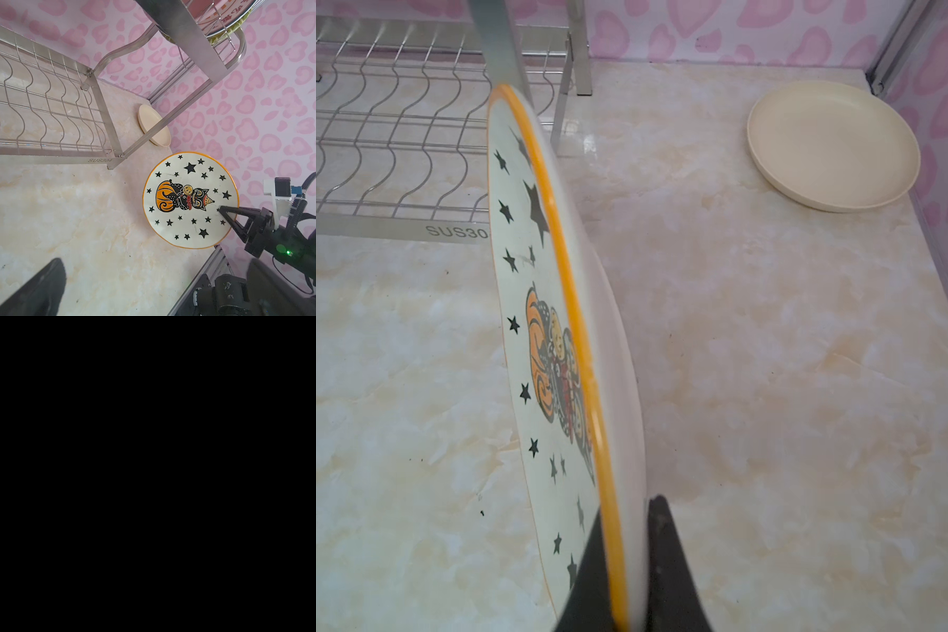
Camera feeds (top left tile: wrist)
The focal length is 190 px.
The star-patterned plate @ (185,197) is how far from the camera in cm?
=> ~45.2 cm
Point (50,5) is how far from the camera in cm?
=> ~46.6 cm
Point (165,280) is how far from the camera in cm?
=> ~48.9 cm
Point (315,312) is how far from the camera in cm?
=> ~6.1 cm
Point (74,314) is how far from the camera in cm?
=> ~30.6 cm
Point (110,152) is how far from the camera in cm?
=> ~55.0 cm
